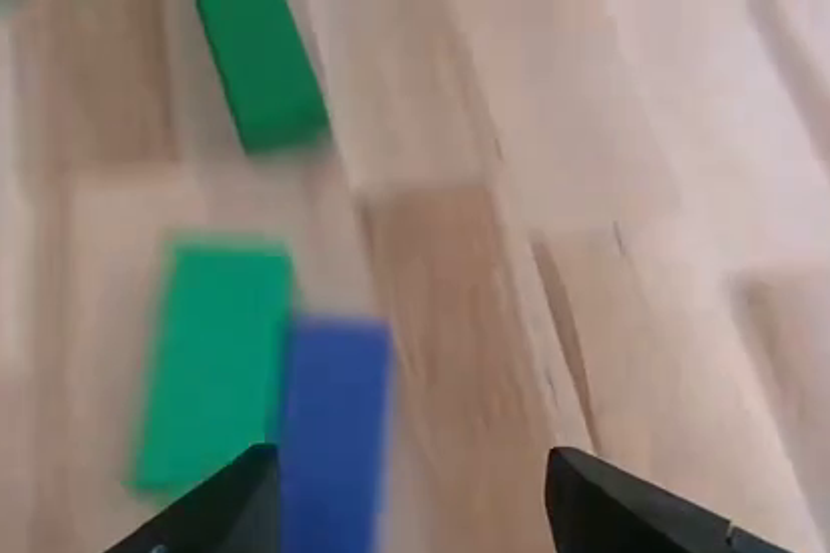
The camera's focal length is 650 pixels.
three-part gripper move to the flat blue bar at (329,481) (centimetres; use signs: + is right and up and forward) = (-2.0, -1.8, 2.8)
